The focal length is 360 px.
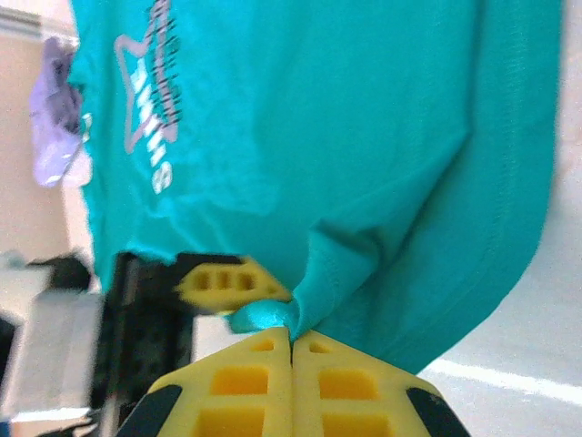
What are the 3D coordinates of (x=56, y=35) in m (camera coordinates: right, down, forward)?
(-0.403, -0.318, 0.614)

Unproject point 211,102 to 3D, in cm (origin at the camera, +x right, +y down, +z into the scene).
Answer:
(-6.4, -9.5, 29.2)

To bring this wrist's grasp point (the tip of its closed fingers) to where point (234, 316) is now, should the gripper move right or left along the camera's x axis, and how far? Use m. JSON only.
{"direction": "left", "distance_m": 0.033}

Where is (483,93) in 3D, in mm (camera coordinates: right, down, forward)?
(83, -54, 152)

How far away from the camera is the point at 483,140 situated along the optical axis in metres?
0.154

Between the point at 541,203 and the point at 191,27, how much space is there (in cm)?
28.4

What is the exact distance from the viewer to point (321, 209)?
0.735 ft

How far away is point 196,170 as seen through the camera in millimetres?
328

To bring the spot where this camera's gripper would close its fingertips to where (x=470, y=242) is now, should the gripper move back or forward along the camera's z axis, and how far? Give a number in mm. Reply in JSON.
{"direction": "forward", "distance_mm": 67}

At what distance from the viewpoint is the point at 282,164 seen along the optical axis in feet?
0.805

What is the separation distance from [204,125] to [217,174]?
45 millimetres

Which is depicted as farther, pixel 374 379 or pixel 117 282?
pixel 117 282

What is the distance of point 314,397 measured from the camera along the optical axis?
60 millimetres

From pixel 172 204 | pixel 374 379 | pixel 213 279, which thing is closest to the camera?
pixel 374 379

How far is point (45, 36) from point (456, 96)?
79.4cm

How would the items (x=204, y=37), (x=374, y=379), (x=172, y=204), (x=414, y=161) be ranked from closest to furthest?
1. (x=374, y=379)
2. (x=414, y=161)
3. (x=204, y=37)
4. (x=172, y=204)

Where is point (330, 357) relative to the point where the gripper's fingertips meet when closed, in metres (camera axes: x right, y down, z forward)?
(0.007, -0.005, -0.020)

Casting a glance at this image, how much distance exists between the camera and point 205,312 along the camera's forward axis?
0.210 metres

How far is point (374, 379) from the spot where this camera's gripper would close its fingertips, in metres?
0.030

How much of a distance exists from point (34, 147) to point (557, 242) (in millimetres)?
804

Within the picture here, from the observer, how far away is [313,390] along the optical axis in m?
0.063

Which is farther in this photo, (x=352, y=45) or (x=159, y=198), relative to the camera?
(x=159, y=198)

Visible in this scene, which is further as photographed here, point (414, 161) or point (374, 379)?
point (414, 161)

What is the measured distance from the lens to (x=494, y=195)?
153 mm

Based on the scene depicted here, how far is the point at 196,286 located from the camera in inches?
7.77

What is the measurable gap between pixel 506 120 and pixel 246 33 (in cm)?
18.0

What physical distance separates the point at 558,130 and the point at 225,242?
0.235 meters
